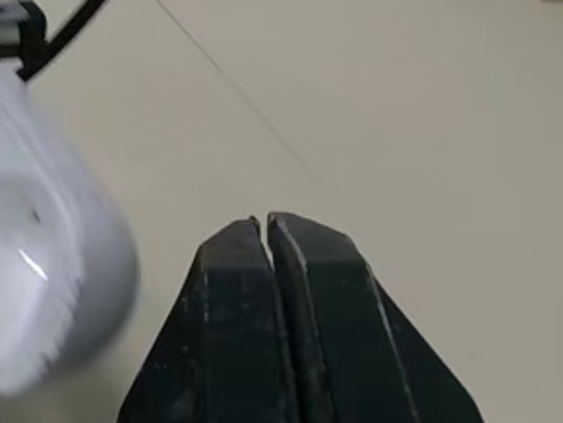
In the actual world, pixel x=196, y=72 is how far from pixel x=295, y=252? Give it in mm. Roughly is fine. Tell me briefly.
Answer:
It comes to 343 mm.
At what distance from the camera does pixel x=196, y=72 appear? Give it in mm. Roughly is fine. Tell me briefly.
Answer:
The camera is 409 mm from pixel x=196, y=72.
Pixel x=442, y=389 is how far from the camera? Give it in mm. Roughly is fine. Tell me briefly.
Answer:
Its depth is about 68 mm.
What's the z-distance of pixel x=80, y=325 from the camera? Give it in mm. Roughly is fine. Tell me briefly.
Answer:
Maybe 75 mm.
